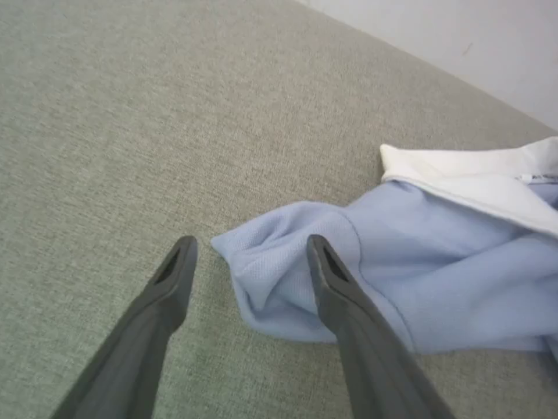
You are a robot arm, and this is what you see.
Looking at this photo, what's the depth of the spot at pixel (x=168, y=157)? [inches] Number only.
6.3
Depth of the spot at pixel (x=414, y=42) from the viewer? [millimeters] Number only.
462
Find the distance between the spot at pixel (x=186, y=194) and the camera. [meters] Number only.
0.152
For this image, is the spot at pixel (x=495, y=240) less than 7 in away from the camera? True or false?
true
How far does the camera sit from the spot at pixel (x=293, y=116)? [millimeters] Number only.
199
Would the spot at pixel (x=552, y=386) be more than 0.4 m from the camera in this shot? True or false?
false
